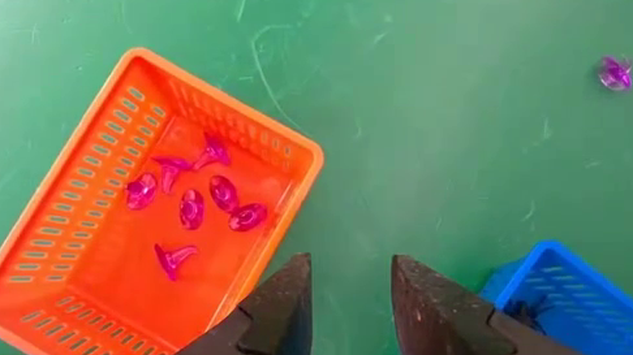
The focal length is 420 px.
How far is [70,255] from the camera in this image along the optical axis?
0.773 ft

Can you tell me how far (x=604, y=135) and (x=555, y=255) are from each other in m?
0.12

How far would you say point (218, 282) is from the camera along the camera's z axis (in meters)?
0.25

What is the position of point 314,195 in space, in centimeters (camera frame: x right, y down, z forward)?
(-0.1, 1.1, 25.8)

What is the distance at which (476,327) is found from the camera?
6.7 centimetres

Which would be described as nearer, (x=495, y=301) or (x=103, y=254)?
(x=495, y=301)

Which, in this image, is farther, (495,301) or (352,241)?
(352,241)

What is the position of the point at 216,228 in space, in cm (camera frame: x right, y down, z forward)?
(-6.0, 3.1, 25.1)

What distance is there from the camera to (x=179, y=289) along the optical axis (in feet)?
0.81

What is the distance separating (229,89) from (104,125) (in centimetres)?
8.1

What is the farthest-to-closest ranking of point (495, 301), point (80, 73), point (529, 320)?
point (80, 73)
point (529, 320)
point (495, 301)

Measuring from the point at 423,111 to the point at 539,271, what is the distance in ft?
0.38

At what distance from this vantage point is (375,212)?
25.7 centimetres

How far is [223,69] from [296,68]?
46 mm

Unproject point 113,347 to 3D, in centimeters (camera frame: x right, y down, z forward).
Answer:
(-10.6, 9.0, 21.5)

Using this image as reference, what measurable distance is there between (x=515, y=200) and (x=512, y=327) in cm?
21.3

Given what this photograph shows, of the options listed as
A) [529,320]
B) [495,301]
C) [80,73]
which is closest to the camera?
[495,301]

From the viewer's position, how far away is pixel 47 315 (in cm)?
21.3

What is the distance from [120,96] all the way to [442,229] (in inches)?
7.67

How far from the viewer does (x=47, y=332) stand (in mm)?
201

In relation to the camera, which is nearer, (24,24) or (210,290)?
(210,290)

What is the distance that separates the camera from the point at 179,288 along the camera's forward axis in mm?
245

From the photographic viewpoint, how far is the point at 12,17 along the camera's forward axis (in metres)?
0.27
